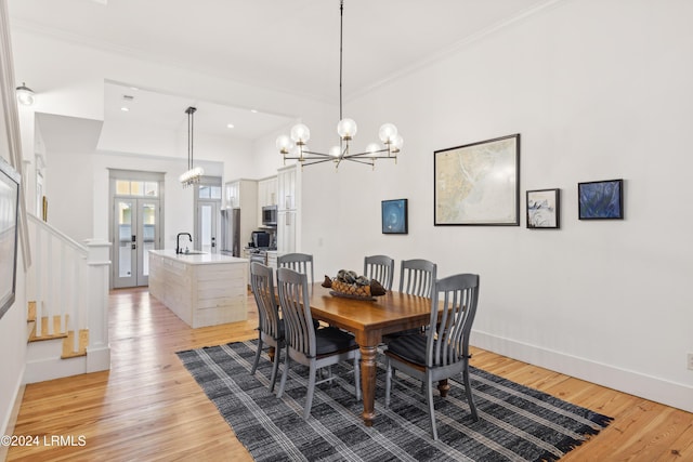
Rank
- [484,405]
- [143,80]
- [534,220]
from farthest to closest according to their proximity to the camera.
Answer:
[143,80], [534,220], [484,405]

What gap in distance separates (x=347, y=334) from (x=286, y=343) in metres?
0.46

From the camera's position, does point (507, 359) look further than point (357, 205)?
No

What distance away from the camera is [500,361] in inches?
140

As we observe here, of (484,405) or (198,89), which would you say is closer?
(484,405)

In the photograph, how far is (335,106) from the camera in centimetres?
583

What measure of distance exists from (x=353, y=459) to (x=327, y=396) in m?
0.77

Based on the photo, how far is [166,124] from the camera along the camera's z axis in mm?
7168

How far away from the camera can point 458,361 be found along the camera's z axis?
2461 millimetres

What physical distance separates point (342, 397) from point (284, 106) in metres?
4.05

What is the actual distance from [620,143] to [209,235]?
8.02 metres

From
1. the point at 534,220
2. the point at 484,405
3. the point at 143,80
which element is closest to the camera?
the point at 484,405

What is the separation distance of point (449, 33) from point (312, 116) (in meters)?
2.39

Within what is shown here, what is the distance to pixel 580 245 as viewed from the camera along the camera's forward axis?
3129 millimetres

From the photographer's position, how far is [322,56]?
4387 millimetres

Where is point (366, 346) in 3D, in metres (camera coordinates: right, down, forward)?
(0.13, 0.73, 2.38)

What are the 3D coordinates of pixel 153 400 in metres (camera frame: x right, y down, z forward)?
(-1.41, 1.24, 2.74)

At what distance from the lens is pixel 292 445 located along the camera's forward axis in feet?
7.18

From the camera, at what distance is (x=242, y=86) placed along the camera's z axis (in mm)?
4973

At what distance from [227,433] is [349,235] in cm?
368

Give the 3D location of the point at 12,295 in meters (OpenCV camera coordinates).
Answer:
(-1.94, 0.38, 2.18)

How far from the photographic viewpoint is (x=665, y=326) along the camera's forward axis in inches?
106
